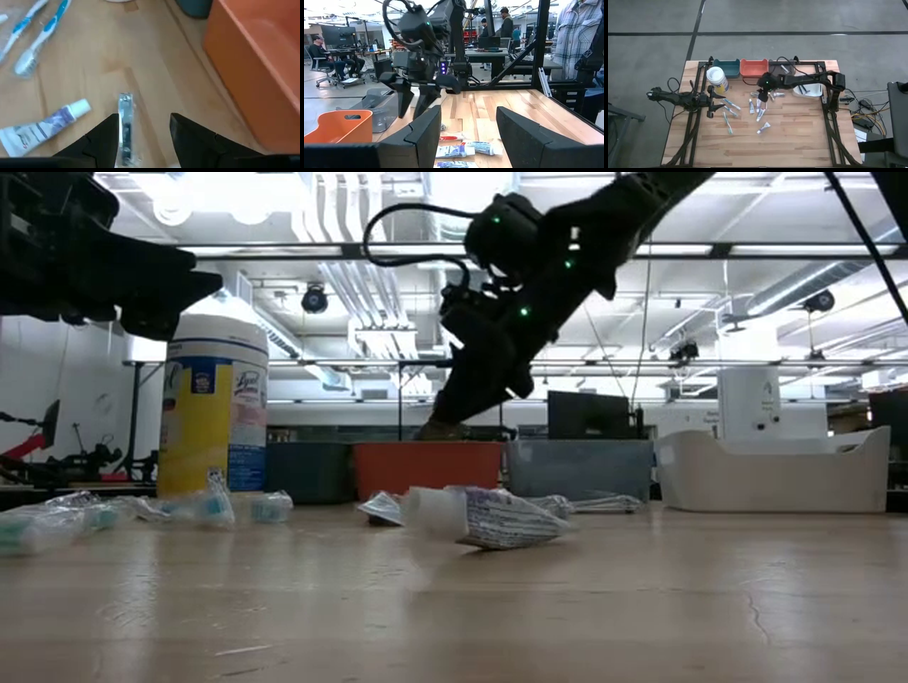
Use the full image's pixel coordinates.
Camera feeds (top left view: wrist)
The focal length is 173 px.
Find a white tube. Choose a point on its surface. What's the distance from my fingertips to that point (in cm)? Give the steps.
Where the fingertips would meet: at (148, 123), depth: about 10.9 cm
White tube: at (43, 129), depth: about 17.8 cm
Forward = object depth - fingertip depth = 17.8 - 10.9 = 6.9 cm
Right of the fingertips: about -10.3 cm
Down from the fingertips: about 1.7 cm
Straight-line distance = sqrt(forward^2 + right^2 + down^2) = sqrt(6.9^2 + (-10.3)^2 + 1.7^2) = 12.5 cm
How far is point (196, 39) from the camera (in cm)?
24.7
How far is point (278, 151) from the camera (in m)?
0.164
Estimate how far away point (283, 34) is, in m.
0.241
